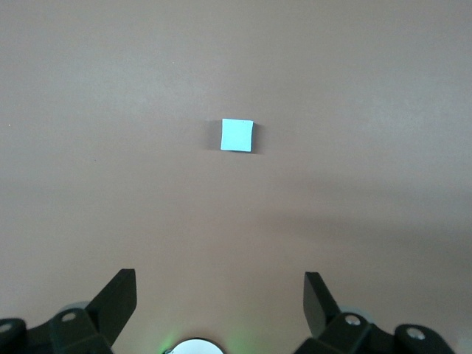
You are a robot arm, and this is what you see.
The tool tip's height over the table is 46.1 centimeters.
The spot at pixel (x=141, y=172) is 0.0 centimeters above the table.
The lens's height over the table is 61.3 centimeters.
